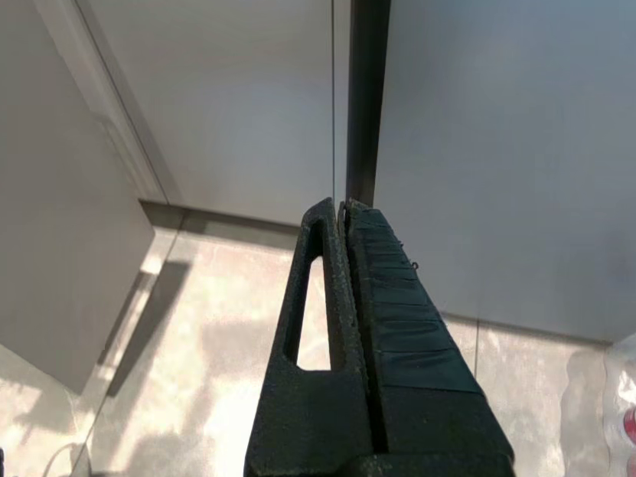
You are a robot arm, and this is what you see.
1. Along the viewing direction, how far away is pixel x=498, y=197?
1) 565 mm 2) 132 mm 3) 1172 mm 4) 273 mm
1)
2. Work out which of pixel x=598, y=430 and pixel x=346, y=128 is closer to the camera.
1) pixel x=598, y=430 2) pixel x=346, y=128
2)
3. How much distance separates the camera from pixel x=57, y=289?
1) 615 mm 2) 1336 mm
1)
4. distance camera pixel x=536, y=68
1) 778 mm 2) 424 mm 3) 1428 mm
2)
